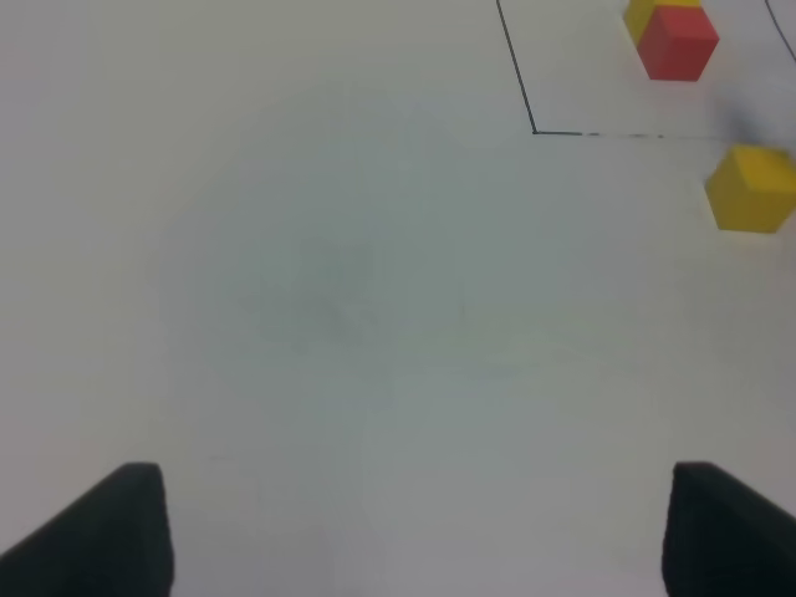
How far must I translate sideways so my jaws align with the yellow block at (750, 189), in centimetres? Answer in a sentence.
The side-to-side move that centers the gripper on the yellow block at (750, 189) is 21.6 centimetres to the right.

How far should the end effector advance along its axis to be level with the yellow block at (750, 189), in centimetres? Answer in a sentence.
Moving straight along its axis, the tool tip reaches the level of the yellow block at (750, 189) after 36.5 centimetres.

